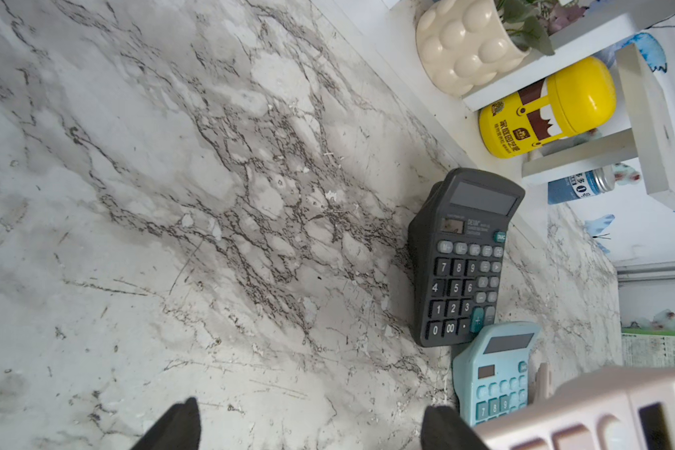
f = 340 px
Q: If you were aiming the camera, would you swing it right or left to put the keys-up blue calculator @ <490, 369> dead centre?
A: Right.
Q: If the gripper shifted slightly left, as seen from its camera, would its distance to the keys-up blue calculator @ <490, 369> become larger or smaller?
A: Larger.
